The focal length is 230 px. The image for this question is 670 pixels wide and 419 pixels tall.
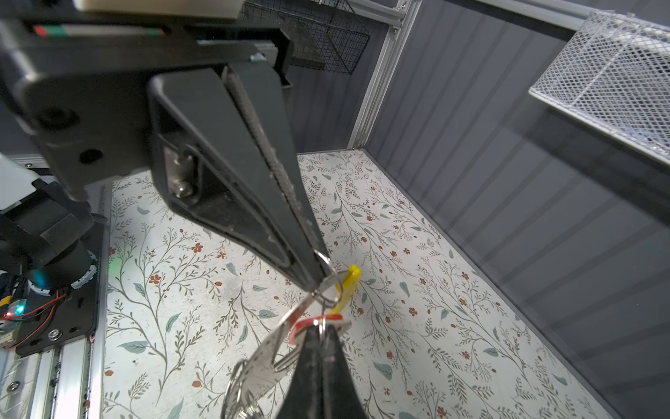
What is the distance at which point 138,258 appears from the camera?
0.395m

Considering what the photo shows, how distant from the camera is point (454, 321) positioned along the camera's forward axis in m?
0.468

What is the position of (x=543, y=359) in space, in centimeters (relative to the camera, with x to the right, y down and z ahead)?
(43.4, 28.4, 46.0)

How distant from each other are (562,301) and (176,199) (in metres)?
0.704

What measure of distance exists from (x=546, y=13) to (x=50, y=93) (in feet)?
2.183

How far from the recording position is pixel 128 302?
0.348 metres

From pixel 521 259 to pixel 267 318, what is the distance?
0.568 m

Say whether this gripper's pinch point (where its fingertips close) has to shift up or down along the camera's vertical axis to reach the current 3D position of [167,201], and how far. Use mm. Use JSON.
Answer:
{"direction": "up", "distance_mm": 52}

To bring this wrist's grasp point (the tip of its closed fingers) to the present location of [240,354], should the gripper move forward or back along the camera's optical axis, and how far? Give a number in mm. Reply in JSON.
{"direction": "forward", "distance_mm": 246}

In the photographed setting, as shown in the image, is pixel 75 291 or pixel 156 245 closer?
pixel 75 291

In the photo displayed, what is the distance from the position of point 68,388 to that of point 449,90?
86.0cm

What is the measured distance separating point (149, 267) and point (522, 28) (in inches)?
32.15

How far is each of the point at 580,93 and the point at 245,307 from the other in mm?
582

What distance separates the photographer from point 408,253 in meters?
0.564

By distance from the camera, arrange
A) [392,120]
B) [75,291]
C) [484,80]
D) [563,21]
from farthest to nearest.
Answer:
[392,120] → [484,80] → [563,21] → [75,291]

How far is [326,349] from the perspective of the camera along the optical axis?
78 mm

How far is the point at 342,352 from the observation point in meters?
0.078

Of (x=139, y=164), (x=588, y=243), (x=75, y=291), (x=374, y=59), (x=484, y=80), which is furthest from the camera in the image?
(x=374, y=59)

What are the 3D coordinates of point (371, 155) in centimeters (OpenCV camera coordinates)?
(18.6, -17.6, 89.5)

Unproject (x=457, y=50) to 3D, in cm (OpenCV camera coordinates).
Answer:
(33.4, -35.6, 58.0)

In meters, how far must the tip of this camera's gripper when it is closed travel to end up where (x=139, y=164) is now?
0.099

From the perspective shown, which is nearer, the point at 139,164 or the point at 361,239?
the point at 139,164

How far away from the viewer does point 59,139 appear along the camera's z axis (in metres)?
0.065

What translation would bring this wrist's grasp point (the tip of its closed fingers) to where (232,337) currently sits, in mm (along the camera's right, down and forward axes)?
(-134, 136, 258)

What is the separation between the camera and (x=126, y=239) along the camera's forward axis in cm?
41.4

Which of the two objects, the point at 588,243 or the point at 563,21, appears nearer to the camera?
the point at 563,21

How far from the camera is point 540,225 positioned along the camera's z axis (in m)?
0.497
